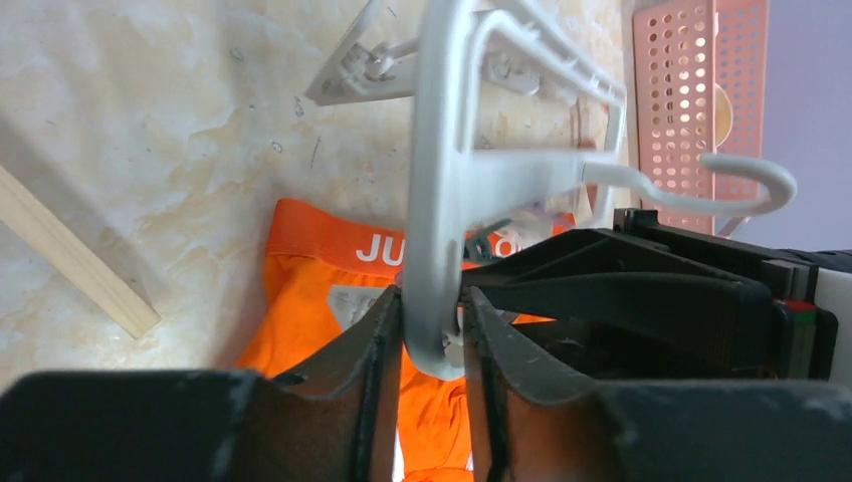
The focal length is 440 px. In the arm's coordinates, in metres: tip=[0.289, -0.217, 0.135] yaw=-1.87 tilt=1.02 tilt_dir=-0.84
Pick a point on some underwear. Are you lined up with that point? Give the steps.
Underwear: at (333, 263)
Where the gripper would land if it went straight down: (309, 270)
Offset right in the image: about 0.017 m
Offset up in the image: about 0.002 m
Image right, in the arm's axes = (cos(yaw), sin(yaw)) = (cos(-1.87), sin(-1.87)) = (-0.295, -0.956)
Image up, in the arm's axes = (-sin(yaw), cos(yaw)) = (0.956, -0.295)
Move = offset right * image right + offset up * image up = 0.017 * (-0.295, -0.956) + 0.002 * (0.956, -0.295) = (-0.003, -0.017) m
Target = tip + move = (0.289, -0.217) + (-0.003, -0.017) = (0.286, -0.234) m
Distance to move = sqrt((-0.003)^2 + (-0.017)^2) = 0.017 m
Lined up (within 0.02 m)? 0.017 < 0.02, so yes
